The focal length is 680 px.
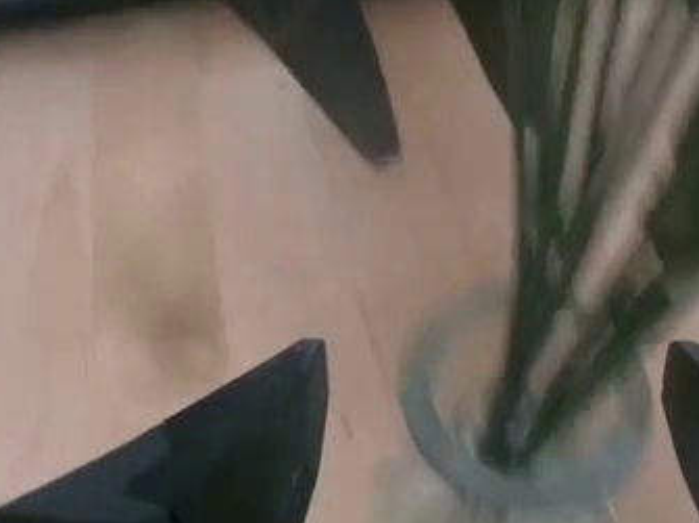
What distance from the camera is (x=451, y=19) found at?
301mm

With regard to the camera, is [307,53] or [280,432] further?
[307,53]

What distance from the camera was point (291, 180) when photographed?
0.254 m

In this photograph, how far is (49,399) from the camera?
0.212 meters

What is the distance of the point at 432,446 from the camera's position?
189 mm

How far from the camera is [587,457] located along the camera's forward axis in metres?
0.182

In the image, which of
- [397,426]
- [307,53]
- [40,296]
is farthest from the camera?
[40,296]

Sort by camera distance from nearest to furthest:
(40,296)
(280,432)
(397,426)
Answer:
(280,432)
(397,426)
(40,296)

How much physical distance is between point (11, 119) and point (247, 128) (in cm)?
9.6

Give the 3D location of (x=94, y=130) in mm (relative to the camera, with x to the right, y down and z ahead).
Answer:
(-99, -52, 280)

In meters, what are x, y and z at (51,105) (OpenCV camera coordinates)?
(-0.120, -0.064, 0.291)

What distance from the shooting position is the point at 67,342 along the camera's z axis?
22.3 cm

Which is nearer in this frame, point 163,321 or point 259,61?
point 163,321

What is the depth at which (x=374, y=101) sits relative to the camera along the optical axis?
14.6 cm

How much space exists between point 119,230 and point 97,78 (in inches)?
3.46

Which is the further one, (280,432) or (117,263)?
(117,263)

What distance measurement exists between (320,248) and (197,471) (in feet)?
0.560

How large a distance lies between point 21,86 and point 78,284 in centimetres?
11.3

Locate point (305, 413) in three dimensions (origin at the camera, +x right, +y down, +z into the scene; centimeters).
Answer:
(-0.5, 2.0, 9.1)

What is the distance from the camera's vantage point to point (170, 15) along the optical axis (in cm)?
32.0

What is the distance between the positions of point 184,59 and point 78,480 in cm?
26.3

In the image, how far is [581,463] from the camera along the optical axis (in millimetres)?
181

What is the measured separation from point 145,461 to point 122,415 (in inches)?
5.81
